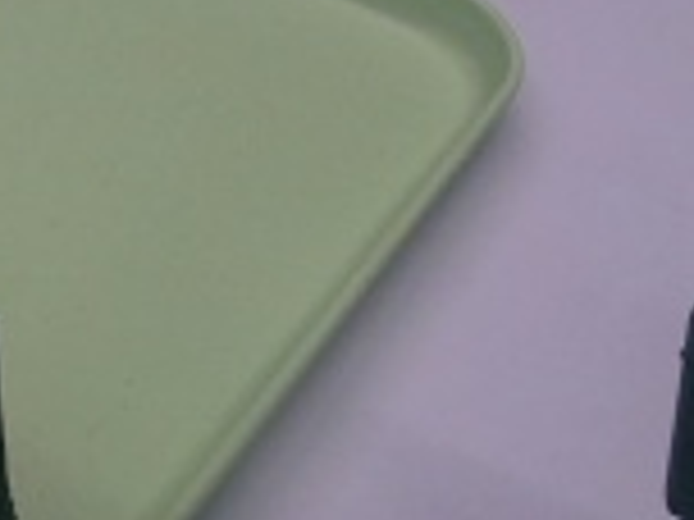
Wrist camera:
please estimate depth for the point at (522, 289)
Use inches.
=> Roughly 7.9 in.
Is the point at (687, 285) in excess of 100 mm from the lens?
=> Yes.
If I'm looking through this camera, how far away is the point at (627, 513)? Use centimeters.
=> Roughly 16.9 cm.
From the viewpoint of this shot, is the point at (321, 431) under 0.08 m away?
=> No.
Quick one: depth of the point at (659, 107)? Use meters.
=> Roughly 0.254 m.
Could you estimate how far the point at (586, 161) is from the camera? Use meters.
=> Roughly 0.234 m.
